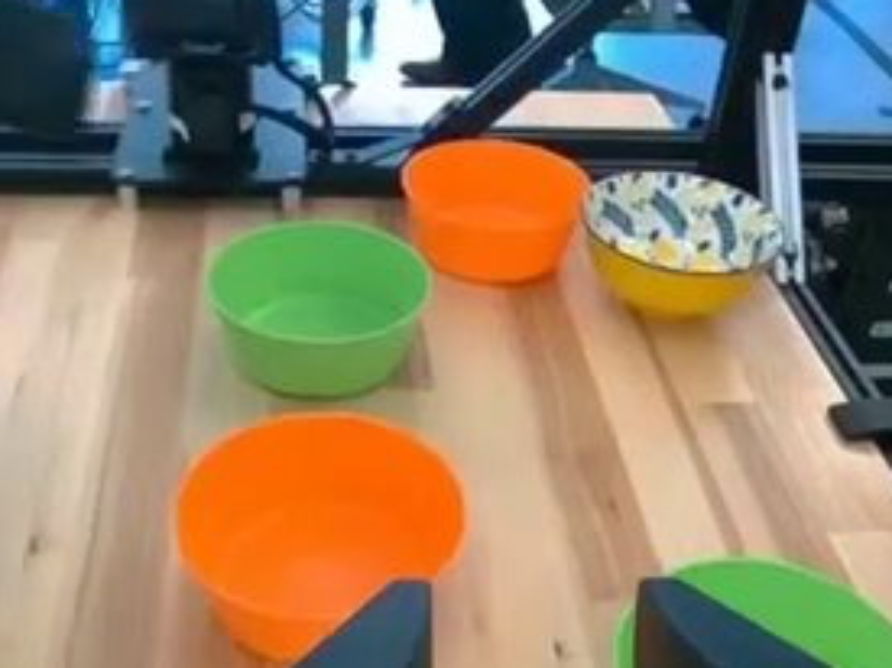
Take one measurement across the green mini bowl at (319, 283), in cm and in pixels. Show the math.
Actual size ≈ 11.3 cm
Opposite edges: (215, 309), (420, 309)
Apparent size = 420 - 215 = 205 px
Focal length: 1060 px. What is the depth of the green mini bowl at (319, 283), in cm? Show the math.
Distance from the camera = focal length × actual size / apparent size = 1060 × 11.3 / 205 = 58.4 cm
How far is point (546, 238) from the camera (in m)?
0.637
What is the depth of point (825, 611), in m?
0.423
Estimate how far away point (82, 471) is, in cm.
50.2
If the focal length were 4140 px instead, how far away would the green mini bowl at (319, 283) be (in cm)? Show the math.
Distance from the camera = focal length × actual size / apparent size = 4140 × 11.3 / 205 = 228.2 cm
